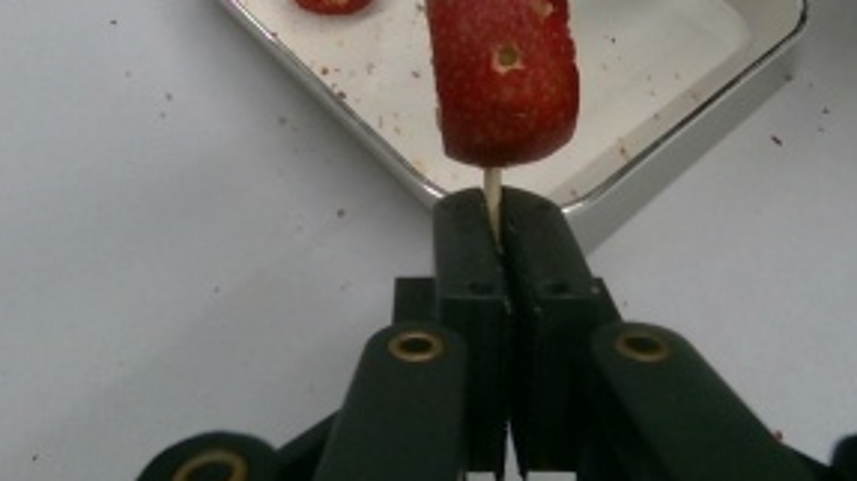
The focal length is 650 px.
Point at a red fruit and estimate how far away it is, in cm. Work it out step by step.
Location: (497, 4)
Edges: (433, 71), (575, 54)
Apparent size = sqrt((575 - 433)^2 + (71 - 54)^2) = 143 px
Actual size: about 1.8 cm
Distance from the camera = focal length * actual size / apparent size = 650 * 1.8 / 143 = 8.2 cm
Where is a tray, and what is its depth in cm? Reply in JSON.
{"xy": [685, 4], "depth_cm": 21.3}
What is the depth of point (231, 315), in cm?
13.8
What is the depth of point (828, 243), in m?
0.166
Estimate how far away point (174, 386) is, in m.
0.129
